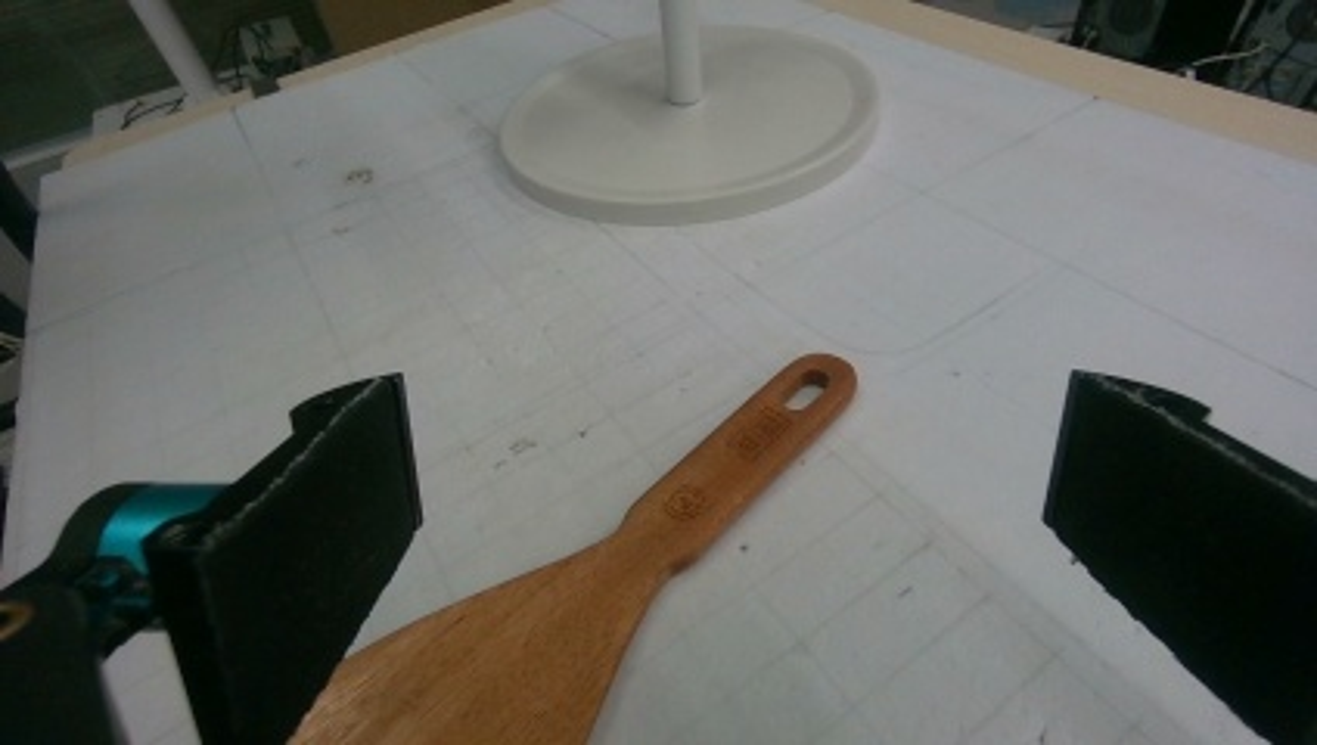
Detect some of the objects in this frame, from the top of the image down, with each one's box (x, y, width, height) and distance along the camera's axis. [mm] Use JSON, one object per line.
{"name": "white round stand", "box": [500, 16, 376, 208], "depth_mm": 353}
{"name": "wooden spatula", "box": [295, 354, 562, 391], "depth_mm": 173}

